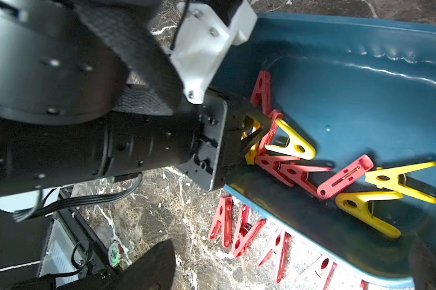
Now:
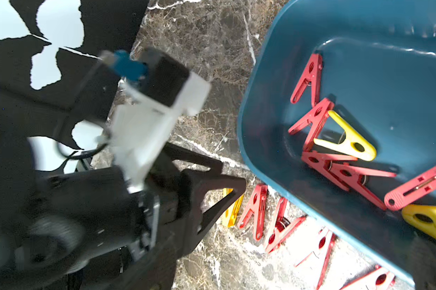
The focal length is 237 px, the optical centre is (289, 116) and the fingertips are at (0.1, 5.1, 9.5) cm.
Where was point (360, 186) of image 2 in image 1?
[303, 182]
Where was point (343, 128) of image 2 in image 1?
[288, 133]
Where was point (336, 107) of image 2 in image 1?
[283, 116]
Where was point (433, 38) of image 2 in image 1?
[350, 53]
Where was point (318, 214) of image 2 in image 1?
[273, 216]
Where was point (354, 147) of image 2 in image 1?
[297, 149]
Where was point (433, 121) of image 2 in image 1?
[357, 121]
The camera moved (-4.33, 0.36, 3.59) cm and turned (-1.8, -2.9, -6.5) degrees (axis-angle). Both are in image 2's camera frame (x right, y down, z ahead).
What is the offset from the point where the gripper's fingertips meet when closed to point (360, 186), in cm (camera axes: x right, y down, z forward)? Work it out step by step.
In image 1: (303, 182)
Lens distortion: small
Without the rotation = (303, 182) rotated by (1.8, 2.9, 6.5) degrees = (308, 176)
Disparity in x = 308 − 360 = -52 px
Pixels from centre = 308 − 289 = 19 px
Depth = (focal length × move right − pixels from centre × move ahead) / disparity = (237 × (-4.33) − 19 × 3.59) / (-52) = (-1026.21 − 68.21) / (-52) = -1094.42 / (-52) = 21.0 cm
Right of the camera ≈ 6.3 cm
Down from the camera ≈ 5.8 cm
From the fingertips = (right, down, depth) − fingertips = (6.3, 5.8, 21.0) − (0.1, 5.1, 9.5) = (6.2, 0.7, 11.5) cm
Would closing now pinch that exact spot? no
